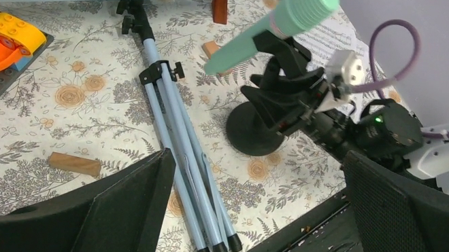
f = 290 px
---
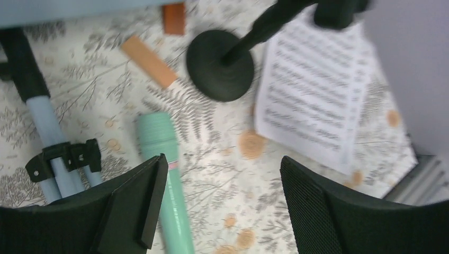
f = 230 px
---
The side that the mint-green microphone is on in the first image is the right.
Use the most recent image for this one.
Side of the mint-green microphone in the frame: left.
